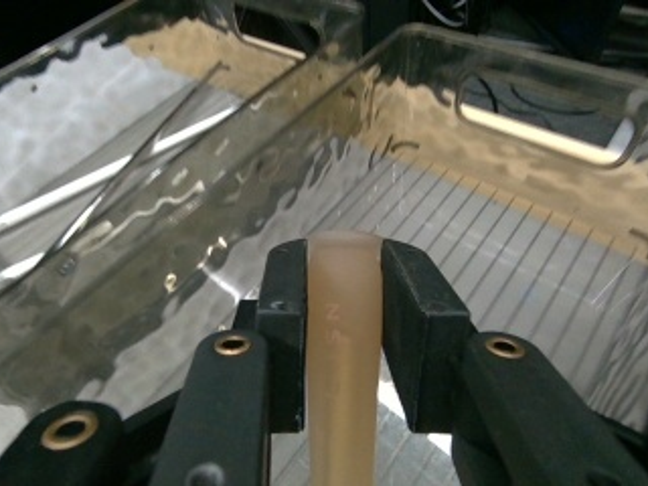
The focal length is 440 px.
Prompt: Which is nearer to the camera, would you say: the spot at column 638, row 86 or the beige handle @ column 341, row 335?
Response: The beige handle @ column 341, row 335, by the look of it.

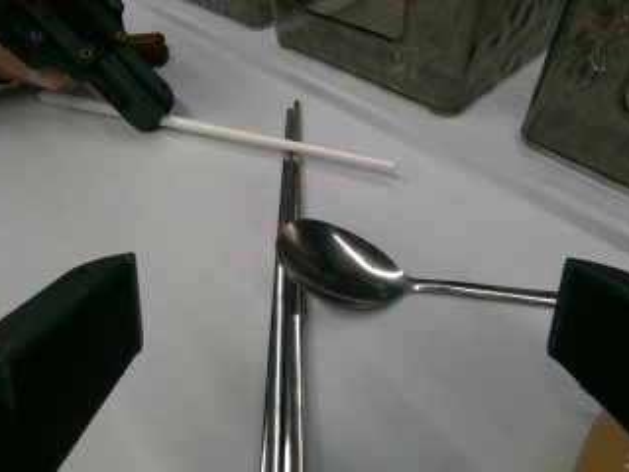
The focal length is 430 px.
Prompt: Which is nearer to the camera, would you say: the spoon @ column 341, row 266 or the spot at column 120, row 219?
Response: The spoon @ column 341, row 266, by the look of it.

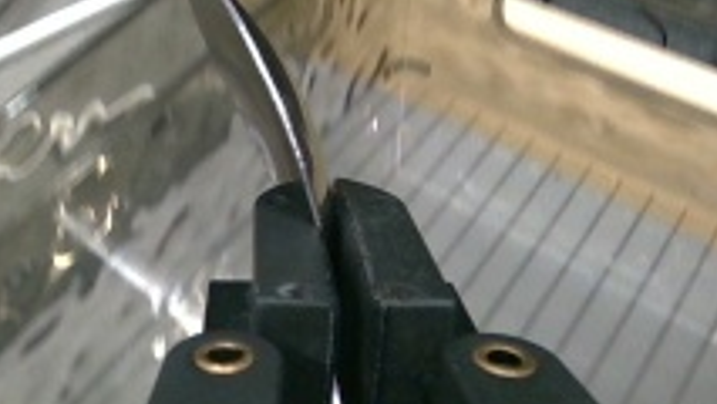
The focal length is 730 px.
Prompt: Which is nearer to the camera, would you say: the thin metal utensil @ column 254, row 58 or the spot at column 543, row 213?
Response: The thin metal utensil @ column 254, row 58, by the look of it.

